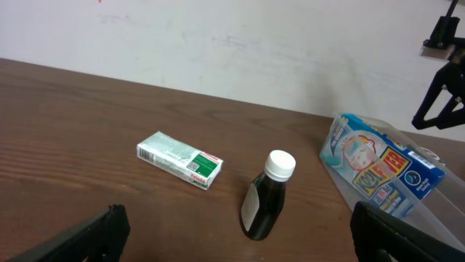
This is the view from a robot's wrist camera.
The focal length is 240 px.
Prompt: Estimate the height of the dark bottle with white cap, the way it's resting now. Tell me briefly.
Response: Its top is 11.3 cm up.

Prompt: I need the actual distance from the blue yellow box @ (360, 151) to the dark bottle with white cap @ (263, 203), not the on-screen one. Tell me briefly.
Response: About 20.2 cm.

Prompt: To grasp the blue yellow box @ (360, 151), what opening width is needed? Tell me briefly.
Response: Around 10.0 cm across.

